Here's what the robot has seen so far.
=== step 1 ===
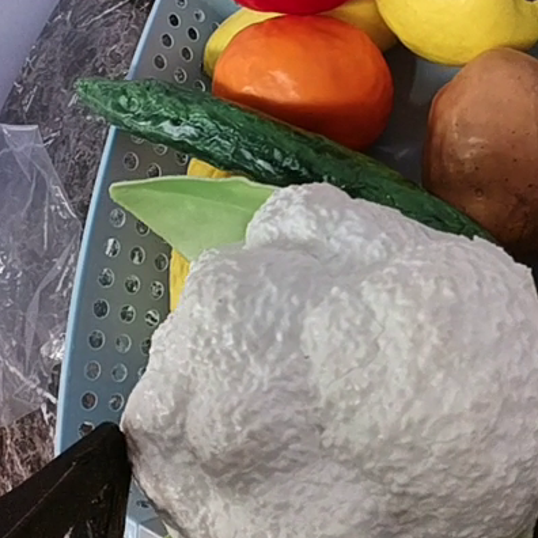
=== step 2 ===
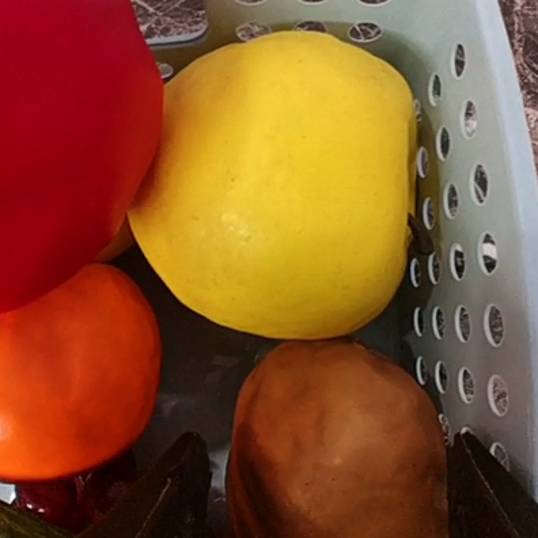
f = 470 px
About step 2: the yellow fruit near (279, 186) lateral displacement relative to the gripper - Left: 1 centimetre
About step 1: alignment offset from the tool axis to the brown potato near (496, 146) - Right: 5 centimetres, then up: 5 centimetres
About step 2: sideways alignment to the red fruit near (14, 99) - Left: 4 centimetres
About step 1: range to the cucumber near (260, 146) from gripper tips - 10 centimetres
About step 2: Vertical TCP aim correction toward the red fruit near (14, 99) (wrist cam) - Up
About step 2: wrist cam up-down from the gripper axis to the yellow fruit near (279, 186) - Up: 6 centimetres
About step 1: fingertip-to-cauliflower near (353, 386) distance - 3 centimetres
